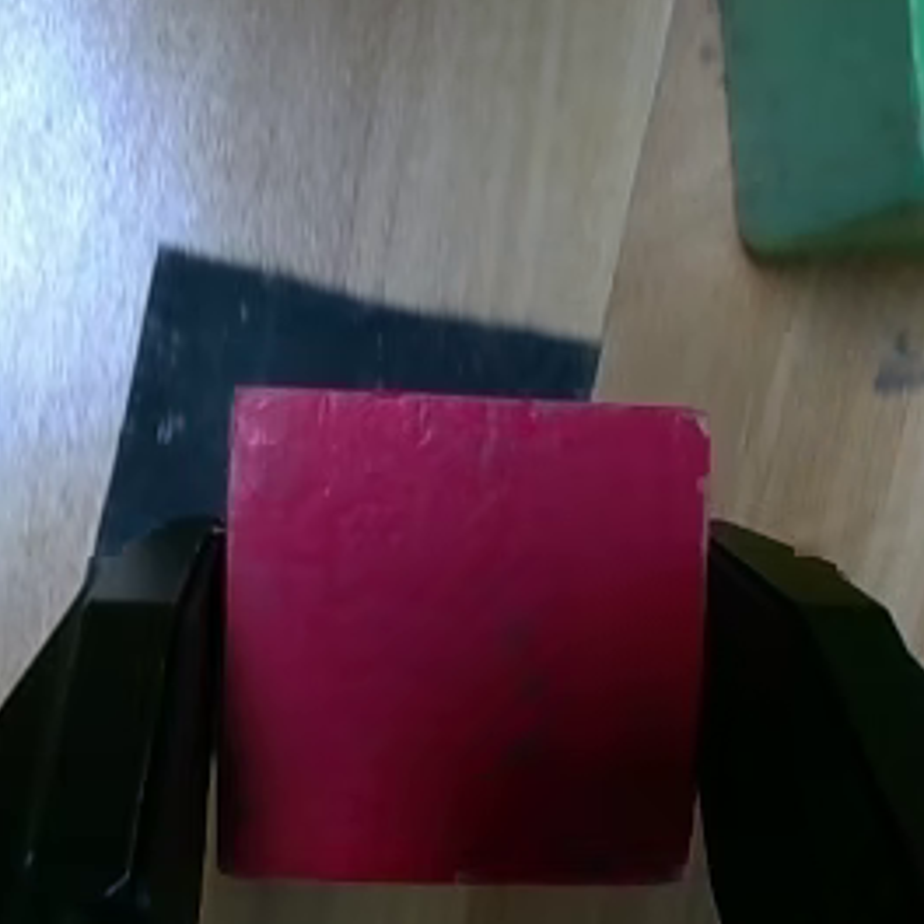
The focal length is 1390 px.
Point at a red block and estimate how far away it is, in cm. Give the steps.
Pixel: (467, 579)
Endpoints: (453, 881), (471, 402)
Size in pixels = √((471 - 453)² + (881 - 402)²) = 479 px
Physical size ≈ 4.1 cm
Distance from the camera = focal length × physical size / size in pixels = 1390 × 4.1 / 479 = 11.9 cm
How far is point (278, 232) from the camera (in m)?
0.148
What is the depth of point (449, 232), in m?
0.149
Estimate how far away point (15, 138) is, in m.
0.145
